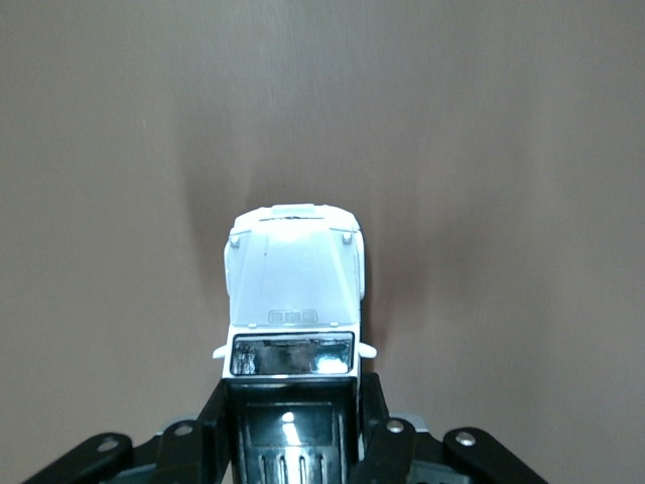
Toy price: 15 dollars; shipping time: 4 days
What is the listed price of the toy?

The listed price is 15 dollars.

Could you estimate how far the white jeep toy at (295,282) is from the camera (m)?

0.139m

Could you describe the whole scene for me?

A white toy vehicle with a black windshield area and side mirrors is held between the black jaws of a gripper. Behind it is a plain, brownish-grey surface with soft shadows and faint reflections.

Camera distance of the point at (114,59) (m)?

0.147m

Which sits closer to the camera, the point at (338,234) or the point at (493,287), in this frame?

the point at (338,234)

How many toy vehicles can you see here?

There is one toy vehicle.

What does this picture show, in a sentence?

It shows a gripper with black jaws holding a toy car over a plain greyish-brown surface.

